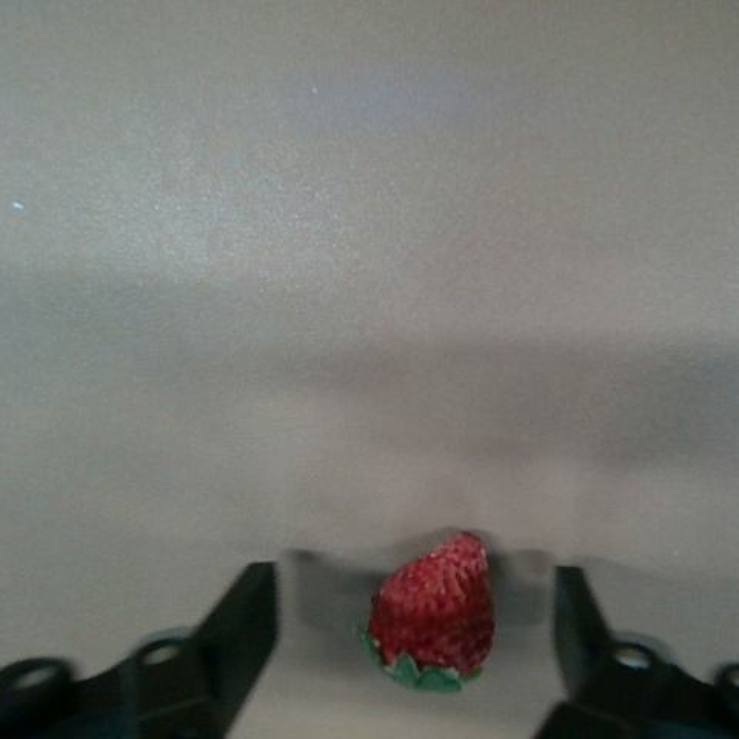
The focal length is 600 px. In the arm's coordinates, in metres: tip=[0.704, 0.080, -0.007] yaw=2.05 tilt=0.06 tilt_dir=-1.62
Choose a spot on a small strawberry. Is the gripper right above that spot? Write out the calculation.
Small strawberry: at (427, 635)
Spot straight below the gripper: (420, 588)
Gap right in the picture ~ 0.004 m
Gap up in the picture ~ 0.000 m
Picture right, in the arm's axes = (cos(yaw), sin(yaw)) = (cos(2.05), sin(2.05)) = (-0.461, 0.887)
Picture up, in the arm's axes = (-sin(yaw), cos(yaw)) = (-0.887, -0.461)
Move = gap right * picture right + gap up * picture up = 0.004 * (-0.461, 0.887) + 0.000 * (-0.887, -0.461) = (-0.002, 0.004) m
Goal = tip + move = (0.704, 0.080) + (-0.002, 0.004) = (0.702, 0.084) m
Length of the move = sqrt((-0.002)**2 + 0.004**2) = 0.004 m
Lined up (within 0.02 m)? 0.004 < 0.02, so yes
